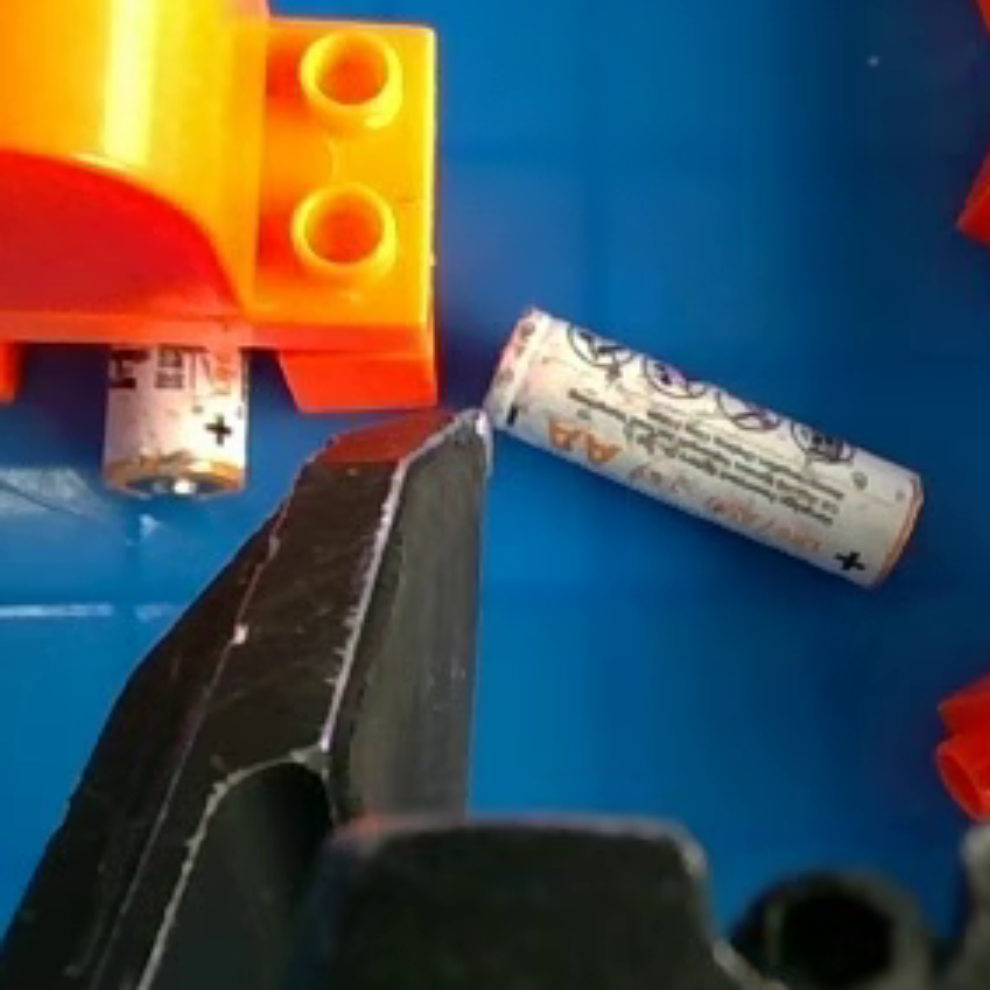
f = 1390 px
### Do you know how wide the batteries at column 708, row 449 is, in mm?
about 14 millimeters

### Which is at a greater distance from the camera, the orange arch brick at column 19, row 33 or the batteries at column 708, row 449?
the batteries

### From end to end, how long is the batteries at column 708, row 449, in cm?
about 4.7 centimeters

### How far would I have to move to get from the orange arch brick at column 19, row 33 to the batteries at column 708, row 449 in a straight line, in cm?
about 7.8 centimeters

